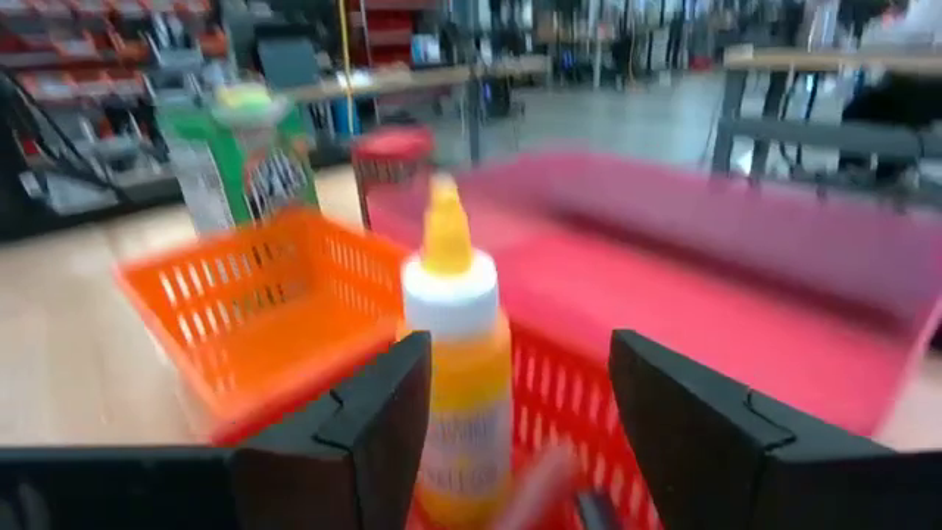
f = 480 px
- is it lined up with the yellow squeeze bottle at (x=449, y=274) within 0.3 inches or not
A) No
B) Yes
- A
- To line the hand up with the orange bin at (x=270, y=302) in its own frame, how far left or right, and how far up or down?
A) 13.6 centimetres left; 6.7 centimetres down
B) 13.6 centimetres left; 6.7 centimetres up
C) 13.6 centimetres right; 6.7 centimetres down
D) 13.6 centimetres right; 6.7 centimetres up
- A
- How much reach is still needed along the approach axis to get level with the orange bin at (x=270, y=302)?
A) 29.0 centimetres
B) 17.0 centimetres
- B
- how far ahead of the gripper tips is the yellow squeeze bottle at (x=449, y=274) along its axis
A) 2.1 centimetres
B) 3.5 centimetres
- A
